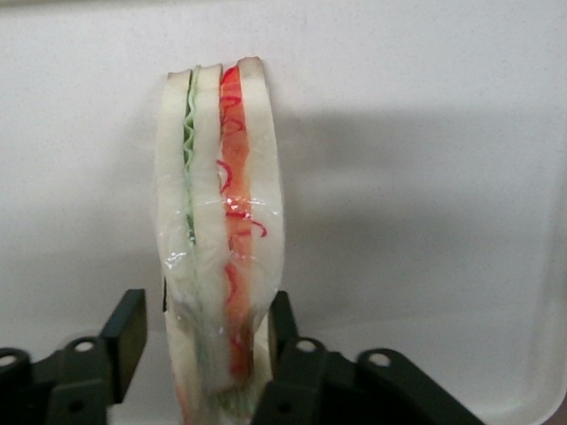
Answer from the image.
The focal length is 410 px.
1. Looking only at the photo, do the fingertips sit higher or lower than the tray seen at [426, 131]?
lower
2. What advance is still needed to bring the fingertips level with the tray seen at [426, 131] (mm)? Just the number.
53
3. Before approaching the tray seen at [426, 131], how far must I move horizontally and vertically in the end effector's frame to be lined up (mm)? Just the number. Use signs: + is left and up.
(-106, 68)
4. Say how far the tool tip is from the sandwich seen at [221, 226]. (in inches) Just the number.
1.7
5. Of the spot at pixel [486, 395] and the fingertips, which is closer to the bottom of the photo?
the spot at pixel [486, 395]
